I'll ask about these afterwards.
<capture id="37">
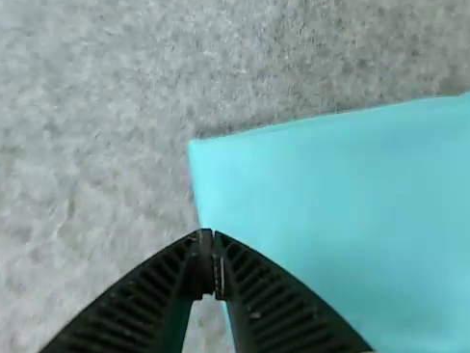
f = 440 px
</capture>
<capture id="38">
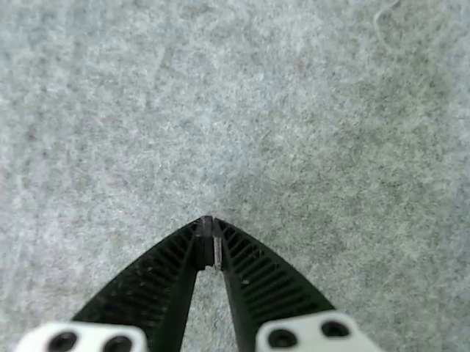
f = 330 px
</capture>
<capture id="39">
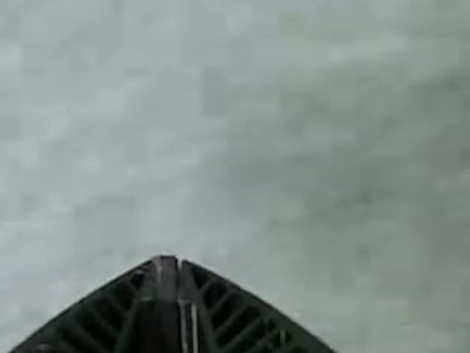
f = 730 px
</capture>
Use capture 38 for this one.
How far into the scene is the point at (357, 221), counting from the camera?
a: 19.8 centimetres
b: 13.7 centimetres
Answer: b: 13.7 centimetres
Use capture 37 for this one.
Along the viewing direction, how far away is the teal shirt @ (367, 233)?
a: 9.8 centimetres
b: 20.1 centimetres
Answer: b: 20.1 centimetres
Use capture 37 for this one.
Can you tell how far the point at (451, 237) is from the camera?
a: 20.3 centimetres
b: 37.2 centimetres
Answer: a: 20.3 centimetres
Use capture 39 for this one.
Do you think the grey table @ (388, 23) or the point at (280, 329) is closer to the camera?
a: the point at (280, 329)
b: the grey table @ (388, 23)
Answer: a: the point at (280, 329)
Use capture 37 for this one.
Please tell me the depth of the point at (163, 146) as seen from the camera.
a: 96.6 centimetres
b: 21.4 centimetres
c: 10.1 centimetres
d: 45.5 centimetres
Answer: b: 21.4 centimetres
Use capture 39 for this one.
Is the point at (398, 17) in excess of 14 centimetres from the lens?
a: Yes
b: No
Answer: a: Yes
